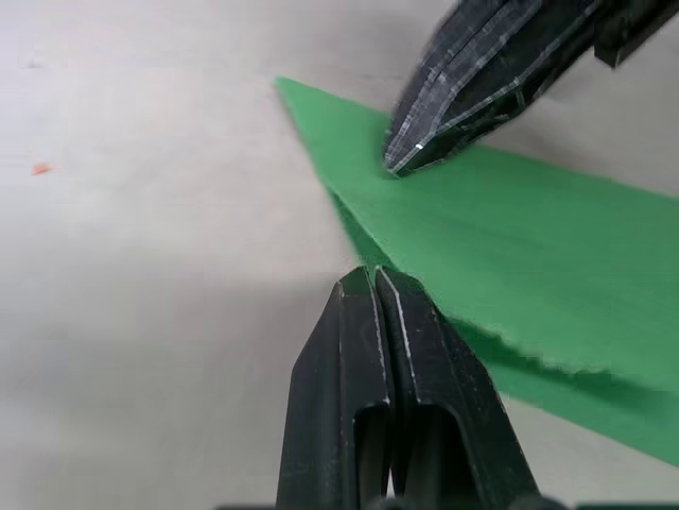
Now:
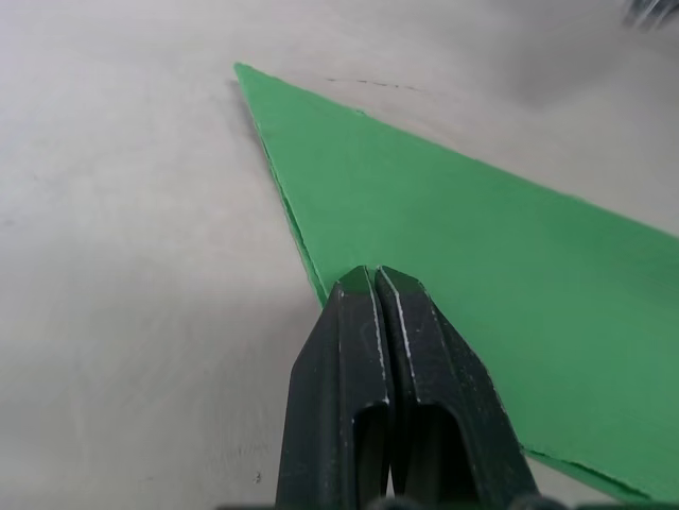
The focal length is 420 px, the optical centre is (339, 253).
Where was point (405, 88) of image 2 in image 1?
hidden
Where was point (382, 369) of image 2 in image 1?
on the gripper
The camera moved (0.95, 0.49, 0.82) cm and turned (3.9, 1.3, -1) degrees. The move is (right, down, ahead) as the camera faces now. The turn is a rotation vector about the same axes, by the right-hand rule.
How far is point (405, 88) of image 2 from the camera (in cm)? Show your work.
Same point in image 1: hidden, so can't triangulate
Depth by eye ≈ 15.3 cm
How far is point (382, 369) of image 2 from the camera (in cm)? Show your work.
Same point in image 1: it moves with the camera, so can't triangulate
Depth by eye ≈ 6.1 cm
